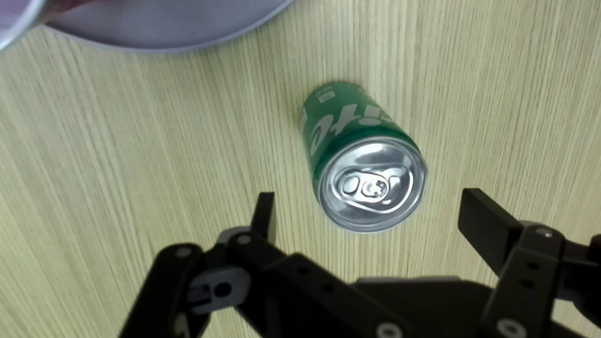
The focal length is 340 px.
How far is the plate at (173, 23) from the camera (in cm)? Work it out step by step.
Real span ~ 12.2 cm
Edge pixels: (47, 26), (258, 26)
Span in the image = 258 - 47 = 211 px
Depth = focal length * real span / span in the image = 340 * 12.2 / 211 = 19.7 cm
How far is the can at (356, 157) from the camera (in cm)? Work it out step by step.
Real span ~ 5.3 cm
Edge pixels: (315, 197), (393, 122)
Span in the image = sqrt((393 - 315)**2 + (197 - 122)**2) = 108 px
Depth = focal length * real span / span in the image = 340 * 5.3 / 108 = 16.7 cm
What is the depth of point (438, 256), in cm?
33.3
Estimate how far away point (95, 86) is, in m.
0.229
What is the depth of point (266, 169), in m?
0.271
